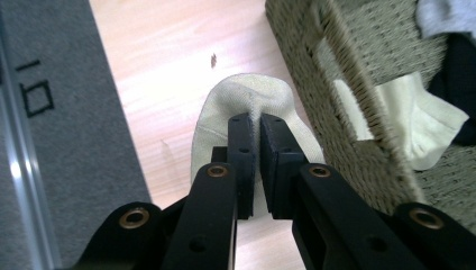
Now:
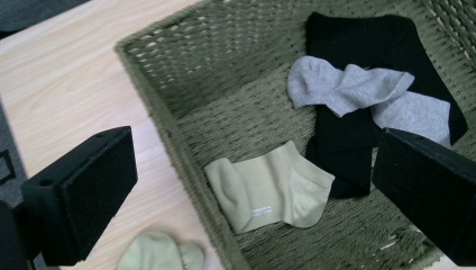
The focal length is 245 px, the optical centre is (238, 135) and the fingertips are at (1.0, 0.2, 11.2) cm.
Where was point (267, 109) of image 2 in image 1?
[388, 36]
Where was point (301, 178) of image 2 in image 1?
[424, 114]
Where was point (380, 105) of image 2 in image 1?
out of view
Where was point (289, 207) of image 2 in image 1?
[409, 143]
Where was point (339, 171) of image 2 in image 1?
[472, 113]
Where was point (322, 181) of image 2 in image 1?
[452, 121]
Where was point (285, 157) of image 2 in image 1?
[411, 88]
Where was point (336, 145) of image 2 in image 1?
[472, 83]
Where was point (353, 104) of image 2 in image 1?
out of view
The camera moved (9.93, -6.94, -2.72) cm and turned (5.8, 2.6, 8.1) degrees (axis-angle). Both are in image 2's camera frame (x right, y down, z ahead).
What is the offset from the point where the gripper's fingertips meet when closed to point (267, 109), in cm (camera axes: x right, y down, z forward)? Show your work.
Same point in image 1: (388, 36)
Lens distortion: small
With the camera's turn undone = (388, 36) rotated by (-5.8, -2.6, -8.1) degrees = (355, 48)
Parallax in x = 355 - 267 = 88 px
Pixels from centre = 355 - 238 = 117 px
Depth = (focal length * move right - pixels from centre * move ahead) / parallax = (245 * 9.93 - 117 * (-2.72)) / 88 = (2432.85 - (-318.24)) / 88 = 2751.09 / 88 = 31.3 cm
Right of the camera = (x - centre x) * depth / focal length = (267 - 238) * 31.3 / 245 = 3.7 cm
Down from the camera = (y - centre y) * depth / focal length = (109 - 135) * 31.3 / 245 = -3.3 cm
Offset = (right, down, depth) - fingertips = (3.7, -3.3, 31.3) - (1.0, 0.2, 11.2) = (2.7, -3.5, 20.1) cm
Between the fingers? no
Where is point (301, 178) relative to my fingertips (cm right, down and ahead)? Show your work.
Same point in image 1: (424, 114)
Lens distortion: small
With the camera's turn undone = (424, 114) rotated by (-5.8, -2.6, -8.1) degrees = (403, 115)
Parallax in x = 403 - 301 = 102 px
Pixels from centre = 403 - 238 = 165 px
Depth = (focal length * move right - pixels from centre * move ahead) / parallax = (245 * 9.93 - 165 * (-2.72)) / 102 = (2432.85 - (-448.8)) / 102 = 2881.65 / 102 = 28.3 cm
Right of the camera = (x - centre x) * depth / focal length = (301 - 238) * 28.3 / 245 = 7.3 cm
Down from the camera = (y - centre y) * depth / focal length = (178 - 135) * 28.3 / 245 = 5.0 cm
Offset = (right, down, depth) - fingertips = (7.3, 5.0, 28.3) - (1.0, 0.2, 11.2) = (6.3, 4.8, 17.1) cm
Between the fingers? no
